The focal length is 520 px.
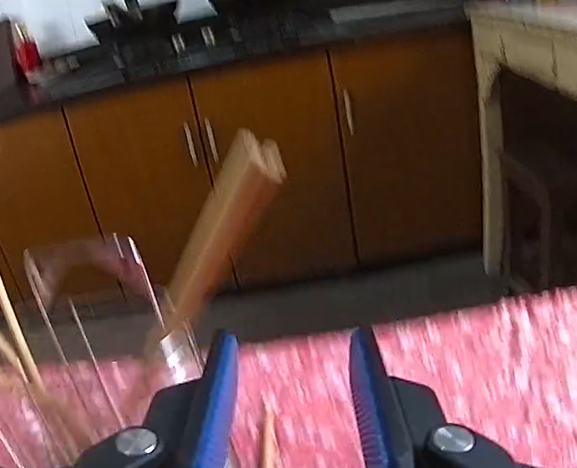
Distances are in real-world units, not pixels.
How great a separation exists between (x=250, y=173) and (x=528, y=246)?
133.5cm

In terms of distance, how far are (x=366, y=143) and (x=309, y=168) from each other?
0.582 feet

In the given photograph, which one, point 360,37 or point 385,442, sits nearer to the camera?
point 385,442

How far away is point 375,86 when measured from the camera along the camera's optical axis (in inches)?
52.63

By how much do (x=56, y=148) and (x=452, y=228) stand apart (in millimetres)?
1226

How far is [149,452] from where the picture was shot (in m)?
0.076

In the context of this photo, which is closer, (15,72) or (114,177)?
(114,177)

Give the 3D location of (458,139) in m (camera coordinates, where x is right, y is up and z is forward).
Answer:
(0.491, 0.272, 1.415)

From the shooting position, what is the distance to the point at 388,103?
53.63 inches

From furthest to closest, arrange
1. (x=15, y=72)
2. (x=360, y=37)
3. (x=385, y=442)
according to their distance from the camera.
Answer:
(x=15, y=72) > (x=360, y=37) > (x=385, y=442)

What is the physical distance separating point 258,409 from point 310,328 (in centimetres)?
106.6

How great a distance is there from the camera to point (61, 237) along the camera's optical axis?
1.508 meters

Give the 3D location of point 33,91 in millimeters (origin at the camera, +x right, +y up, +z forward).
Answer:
(-856, 473, 1525)

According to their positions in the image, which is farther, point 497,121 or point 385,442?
point 497,121

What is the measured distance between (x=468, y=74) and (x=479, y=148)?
0.744 feet

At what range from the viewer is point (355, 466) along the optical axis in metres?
0.313

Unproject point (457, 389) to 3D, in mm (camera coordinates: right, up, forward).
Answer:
(126, -117, 358)

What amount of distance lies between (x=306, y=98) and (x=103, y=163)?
607 mm

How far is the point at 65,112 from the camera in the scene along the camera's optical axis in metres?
1.332

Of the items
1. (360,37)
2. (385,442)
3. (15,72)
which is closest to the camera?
(385,442)

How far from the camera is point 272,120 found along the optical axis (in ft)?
4.501

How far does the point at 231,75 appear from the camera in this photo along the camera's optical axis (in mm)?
1311

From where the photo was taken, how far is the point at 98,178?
4.672 feet
